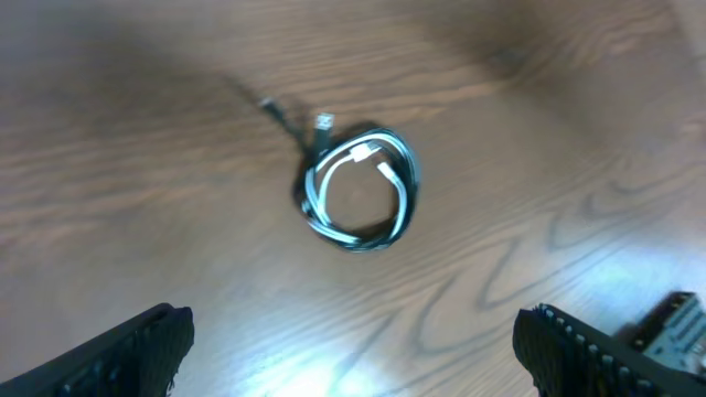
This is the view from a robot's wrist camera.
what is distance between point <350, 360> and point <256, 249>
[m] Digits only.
0.138

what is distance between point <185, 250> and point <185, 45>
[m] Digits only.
0.189

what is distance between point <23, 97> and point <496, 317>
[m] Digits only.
0.495

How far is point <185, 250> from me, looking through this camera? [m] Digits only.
0.302

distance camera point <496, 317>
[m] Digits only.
0.415

